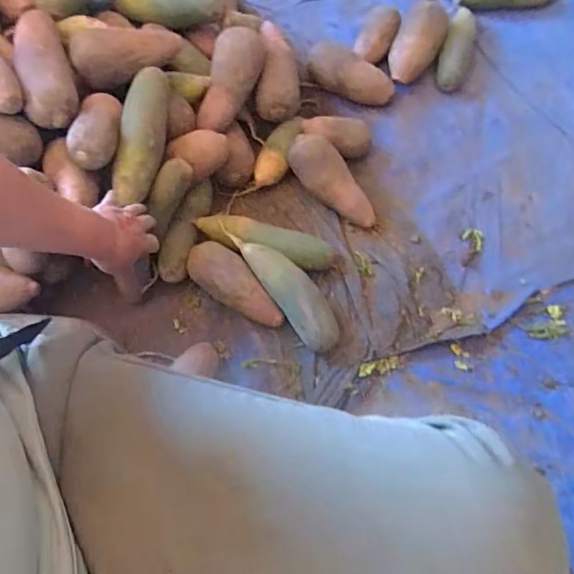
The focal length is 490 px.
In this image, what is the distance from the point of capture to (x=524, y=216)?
2.497ft

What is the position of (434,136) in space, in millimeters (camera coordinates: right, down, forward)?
(246, -251, 819)

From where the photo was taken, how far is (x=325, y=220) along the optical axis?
0.777 metres

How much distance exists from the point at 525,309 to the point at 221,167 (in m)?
0.495

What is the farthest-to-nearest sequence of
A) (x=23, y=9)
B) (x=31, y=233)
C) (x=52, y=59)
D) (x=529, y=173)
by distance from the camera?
1. (x=529, y=173)
2. (x=23, y=9)
3. (x=52, y=59)
4. (x=31, y=233)

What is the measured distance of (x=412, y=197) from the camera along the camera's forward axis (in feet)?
2.636

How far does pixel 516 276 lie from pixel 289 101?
1.444ft

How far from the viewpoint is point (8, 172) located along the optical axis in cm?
35.7

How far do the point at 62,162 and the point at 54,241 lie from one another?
0.261 metres

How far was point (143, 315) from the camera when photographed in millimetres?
748

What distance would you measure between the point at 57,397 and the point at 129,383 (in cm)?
4.9

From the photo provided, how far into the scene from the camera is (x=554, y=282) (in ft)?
2.365

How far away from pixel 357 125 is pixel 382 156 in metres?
0.085

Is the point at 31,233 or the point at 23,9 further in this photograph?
the point at 23,9

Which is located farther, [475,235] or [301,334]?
[475,235]

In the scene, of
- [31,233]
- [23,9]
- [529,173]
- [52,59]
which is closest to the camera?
[31,233]

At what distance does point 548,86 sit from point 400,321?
489 mm

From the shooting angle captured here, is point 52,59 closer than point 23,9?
Yes

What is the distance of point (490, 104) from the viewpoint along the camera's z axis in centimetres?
82.9

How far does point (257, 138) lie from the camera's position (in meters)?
0.820

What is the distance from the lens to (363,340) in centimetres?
70.2

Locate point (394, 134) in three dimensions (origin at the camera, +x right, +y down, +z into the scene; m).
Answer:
(0.184, -0.259, 0.834)

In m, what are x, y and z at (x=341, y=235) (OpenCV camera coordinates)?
(0.085, -0.081, 0.767)
